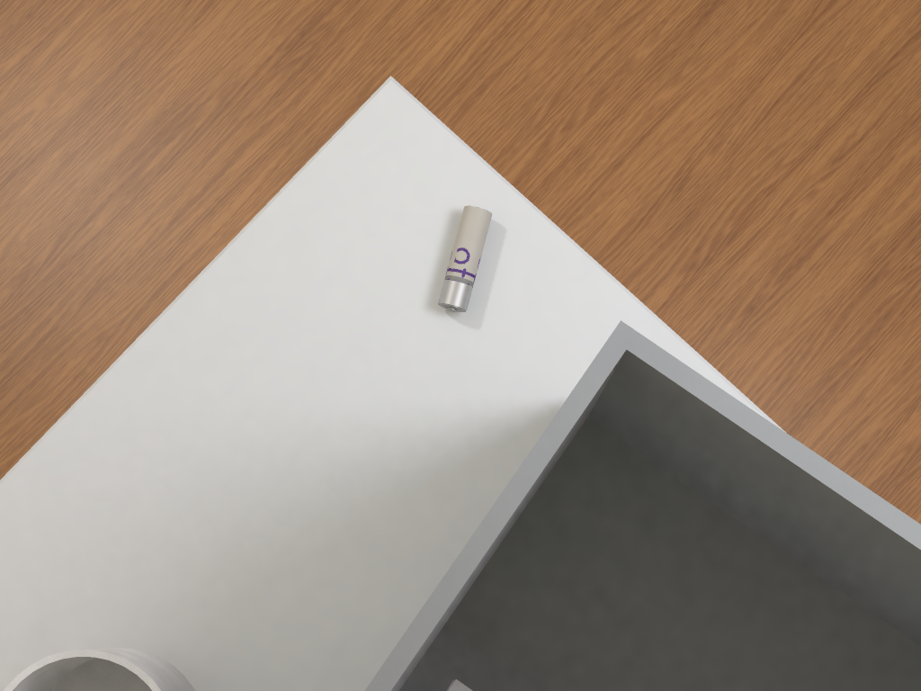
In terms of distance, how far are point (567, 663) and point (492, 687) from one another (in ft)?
0.121

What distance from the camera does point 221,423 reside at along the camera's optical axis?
0.902m

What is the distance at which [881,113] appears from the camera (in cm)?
157.5

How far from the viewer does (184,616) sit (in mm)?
888

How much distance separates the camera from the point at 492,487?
89.7cm

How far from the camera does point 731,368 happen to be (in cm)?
154.3

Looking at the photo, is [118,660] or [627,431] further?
[627,431]

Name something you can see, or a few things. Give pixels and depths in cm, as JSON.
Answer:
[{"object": "battery", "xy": [465, 259], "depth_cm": 90.0}]

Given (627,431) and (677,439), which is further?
(627,431)

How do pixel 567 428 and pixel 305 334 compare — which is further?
pixel 305 334

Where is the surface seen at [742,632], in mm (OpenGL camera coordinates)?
(133, -135, -884)

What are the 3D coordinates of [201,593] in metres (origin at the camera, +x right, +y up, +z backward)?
(-0.123, -0.118, -0.890)

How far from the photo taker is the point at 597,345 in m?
0.908

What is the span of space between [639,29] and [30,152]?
0.523 meters

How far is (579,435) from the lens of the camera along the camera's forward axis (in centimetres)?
89.8

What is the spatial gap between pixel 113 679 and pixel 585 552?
0.755 feet

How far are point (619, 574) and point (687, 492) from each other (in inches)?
2.01

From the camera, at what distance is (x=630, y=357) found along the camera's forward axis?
0.695 m
